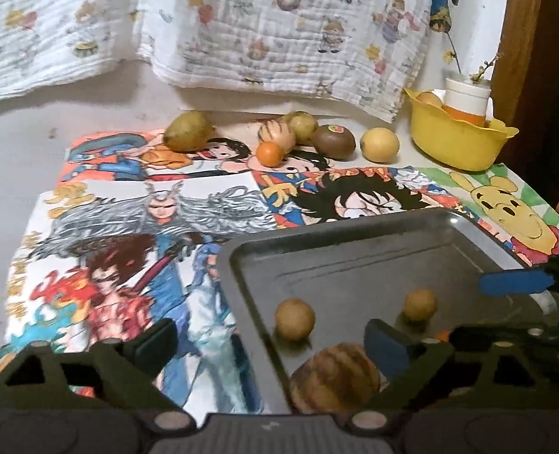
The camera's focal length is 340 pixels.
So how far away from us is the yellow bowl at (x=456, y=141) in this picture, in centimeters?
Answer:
About 47.9 centimeters from the camera.
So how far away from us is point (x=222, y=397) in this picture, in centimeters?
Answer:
About 18.3 centimeters from the camera.
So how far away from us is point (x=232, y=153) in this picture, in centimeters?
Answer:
About 46.5 centimeters from the camera.
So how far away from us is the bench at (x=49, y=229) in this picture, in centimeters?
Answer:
About 26.0 centimeters from the camera.
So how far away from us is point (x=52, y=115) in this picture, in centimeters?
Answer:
About 40.0 centimeters from the camera.
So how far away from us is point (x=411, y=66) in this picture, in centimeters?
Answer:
About 51.9 centimeters from the camera.
